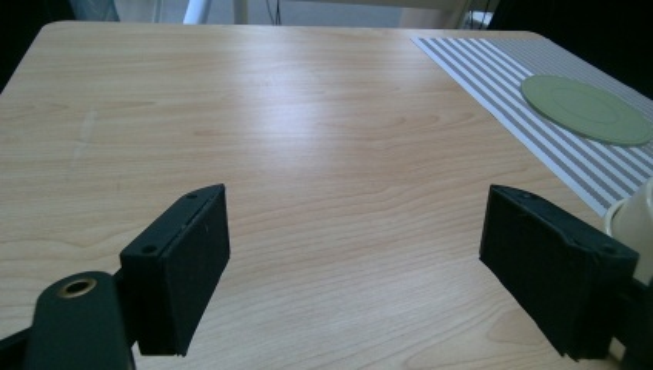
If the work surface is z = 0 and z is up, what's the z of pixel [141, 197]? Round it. 0 cm.
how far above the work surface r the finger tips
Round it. 11 cm.
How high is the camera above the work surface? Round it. 20 cm.
